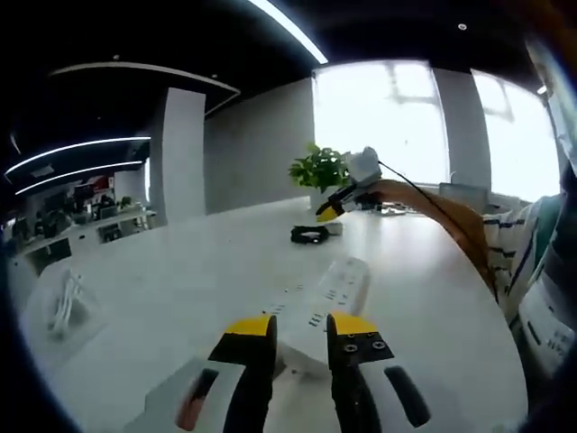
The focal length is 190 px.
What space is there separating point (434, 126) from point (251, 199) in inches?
108.78

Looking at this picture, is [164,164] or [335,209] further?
[164,164]

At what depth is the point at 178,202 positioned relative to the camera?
216.3cm

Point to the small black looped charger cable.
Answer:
(309, 234)

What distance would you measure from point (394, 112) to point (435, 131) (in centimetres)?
57.2

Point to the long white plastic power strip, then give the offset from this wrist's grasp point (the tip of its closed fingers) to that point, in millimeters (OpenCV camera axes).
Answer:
(332,293), offset (43, 30, 83)

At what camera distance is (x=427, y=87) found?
148.9 cm

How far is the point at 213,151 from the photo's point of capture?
9.732 feet

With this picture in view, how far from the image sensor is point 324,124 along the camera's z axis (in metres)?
2.283

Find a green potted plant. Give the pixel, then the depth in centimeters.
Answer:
(318,169), 91.2 centimeters

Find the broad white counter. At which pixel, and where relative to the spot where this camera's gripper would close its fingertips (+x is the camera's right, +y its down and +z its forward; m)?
[180, 271], offset (-0.216, 0.037, 0.178)

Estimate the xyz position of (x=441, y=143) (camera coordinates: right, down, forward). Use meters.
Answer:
(1.723, -0.960, 1.627)

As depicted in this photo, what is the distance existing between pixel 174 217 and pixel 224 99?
210.3cm

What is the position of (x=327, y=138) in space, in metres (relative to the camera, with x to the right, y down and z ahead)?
(0.405, -1.129, 2.302)

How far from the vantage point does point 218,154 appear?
115.46 inches

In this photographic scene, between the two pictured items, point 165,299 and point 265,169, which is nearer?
point 165,299

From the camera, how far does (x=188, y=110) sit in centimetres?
207.6

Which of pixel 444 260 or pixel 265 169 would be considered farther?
pixel 265 169

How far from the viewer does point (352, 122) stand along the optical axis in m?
2.108

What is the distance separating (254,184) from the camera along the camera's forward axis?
2.745m

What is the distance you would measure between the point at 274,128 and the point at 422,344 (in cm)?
279.5
